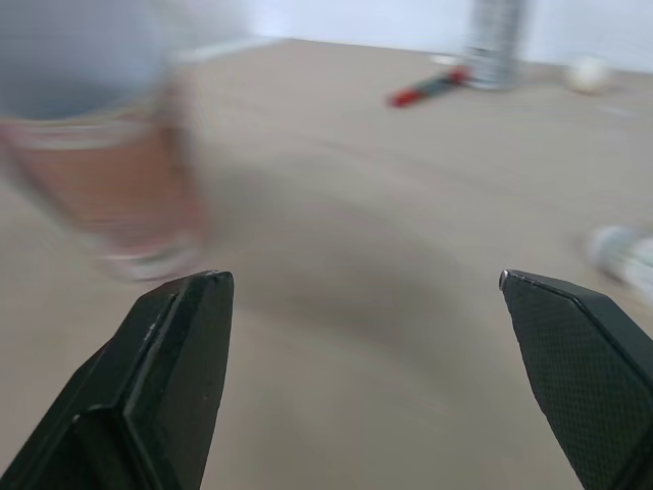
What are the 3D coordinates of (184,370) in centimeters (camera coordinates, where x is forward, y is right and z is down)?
(6.5, -2.4, 2.0)

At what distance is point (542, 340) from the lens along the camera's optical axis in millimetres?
85

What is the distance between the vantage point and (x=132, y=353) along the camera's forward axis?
0.060 m

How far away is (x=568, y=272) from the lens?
0.219 m

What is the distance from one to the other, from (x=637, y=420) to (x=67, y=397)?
0.083m

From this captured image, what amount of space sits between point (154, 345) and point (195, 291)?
17 millimetres

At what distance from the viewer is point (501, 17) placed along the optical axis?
45.8 centimetres

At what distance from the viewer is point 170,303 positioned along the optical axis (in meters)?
0.071

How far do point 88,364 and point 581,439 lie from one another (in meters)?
0.084

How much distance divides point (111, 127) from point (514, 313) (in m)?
0.149

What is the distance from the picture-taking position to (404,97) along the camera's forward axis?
0.472m

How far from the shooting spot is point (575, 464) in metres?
0.072

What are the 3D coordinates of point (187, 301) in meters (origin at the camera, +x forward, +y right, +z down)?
(0.073, -0.026, 0.010)

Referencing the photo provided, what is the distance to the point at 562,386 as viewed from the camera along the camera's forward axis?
77 millimetres

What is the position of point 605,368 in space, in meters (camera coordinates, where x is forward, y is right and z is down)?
(0.065, 0.045, 0.020)

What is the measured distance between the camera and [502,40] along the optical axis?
47.0 cm

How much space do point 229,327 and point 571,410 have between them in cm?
7.4
